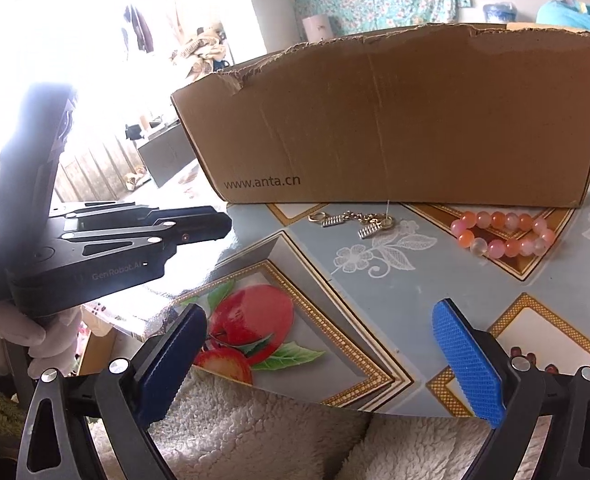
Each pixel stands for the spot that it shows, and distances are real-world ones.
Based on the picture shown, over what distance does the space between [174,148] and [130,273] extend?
154.1cm

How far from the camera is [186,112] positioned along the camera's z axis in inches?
7.73

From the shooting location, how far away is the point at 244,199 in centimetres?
24.7

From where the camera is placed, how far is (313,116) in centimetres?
16.2

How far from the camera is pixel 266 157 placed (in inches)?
7.94

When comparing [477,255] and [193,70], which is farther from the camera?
[193,70]

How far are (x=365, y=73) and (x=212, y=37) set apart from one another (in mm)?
2297

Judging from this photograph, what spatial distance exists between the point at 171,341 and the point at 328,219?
0.456ft

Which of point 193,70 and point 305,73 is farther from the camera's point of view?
point 193,70

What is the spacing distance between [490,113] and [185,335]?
17.6 centimetres

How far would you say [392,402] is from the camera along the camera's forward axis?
0.09 metres

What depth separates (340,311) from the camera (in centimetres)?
13.7

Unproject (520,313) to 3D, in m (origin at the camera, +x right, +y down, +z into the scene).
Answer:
(0.102, 0.036, 0.095)

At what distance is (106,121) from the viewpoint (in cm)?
183.7

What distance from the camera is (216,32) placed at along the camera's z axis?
1774 millimetres

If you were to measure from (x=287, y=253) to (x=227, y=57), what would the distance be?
2.27 m

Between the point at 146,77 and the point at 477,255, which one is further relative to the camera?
the point at 146,77

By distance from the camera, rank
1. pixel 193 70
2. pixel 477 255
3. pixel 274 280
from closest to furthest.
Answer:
1. pixel 477 255
2. pixel 274 280
3. pixel 193 70

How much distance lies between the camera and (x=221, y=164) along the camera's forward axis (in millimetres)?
226

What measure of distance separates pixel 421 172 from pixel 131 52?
2469 millimetres

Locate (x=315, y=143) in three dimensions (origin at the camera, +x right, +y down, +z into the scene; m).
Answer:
(0.013, -0.063, 0.177)

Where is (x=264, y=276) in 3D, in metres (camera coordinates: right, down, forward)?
(-0.019, 0.023, 0.173)

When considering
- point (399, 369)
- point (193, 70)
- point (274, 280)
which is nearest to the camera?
point (399, 369)
